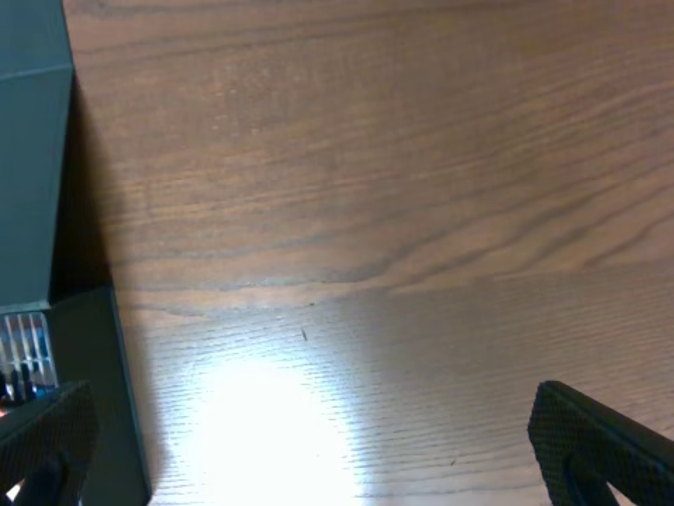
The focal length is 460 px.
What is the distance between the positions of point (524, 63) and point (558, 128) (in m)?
0.052

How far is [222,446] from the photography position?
35.9 centimetres

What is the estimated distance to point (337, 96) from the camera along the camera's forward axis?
32.9 cm

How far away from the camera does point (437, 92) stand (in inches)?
12.94

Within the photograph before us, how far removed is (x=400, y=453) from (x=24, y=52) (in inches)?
16.47

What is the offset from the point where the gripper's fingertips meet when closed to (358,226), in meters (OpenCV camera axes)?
(0.021, -0.054, 0.245)

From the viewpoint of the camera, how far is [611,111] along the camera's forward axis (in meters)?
0.331

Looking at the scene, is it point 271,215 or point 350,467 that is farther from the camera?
point 350,467

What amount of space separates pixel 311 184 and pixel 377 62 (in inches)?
3.88

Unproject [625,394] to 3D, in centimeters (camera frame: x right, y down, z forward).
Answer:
(21.7, 10.6, 35.4)

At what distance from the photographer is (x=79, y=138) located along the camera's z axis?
0.331m

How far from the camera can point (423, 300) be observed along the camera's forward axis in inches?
13.61

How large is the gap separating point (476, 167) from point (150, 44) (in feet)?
0.833

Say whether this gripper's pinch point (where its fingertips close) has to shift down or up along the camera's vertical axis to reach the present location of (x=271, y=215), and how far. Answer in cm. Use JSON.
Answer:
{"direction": "up", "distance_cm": 6.2}

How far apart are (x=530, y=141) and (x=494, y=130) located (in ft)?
0.086

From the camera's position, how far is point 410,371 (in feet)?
1.155

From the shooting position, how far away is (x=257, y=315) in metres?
0.347

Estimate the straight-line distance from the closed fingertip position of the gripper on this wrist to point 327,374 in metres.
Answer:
0.264

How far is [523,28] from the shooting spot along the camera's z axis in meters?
0.324

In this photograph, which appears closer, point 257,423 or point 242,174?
point 242,174

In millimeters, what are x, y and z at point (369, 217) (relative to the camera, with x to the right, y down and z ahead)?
(24, -26, 339)

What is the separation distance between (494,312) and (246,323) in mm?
187

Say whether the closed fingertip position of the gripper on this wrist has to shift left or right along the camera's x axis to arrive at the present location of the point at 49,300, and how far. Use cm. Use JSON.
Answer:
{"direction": "left", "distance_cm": 16.7}

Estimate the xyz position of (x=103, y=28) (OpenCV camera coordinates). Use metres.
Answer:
(-0.172, -0.165, 0.322)
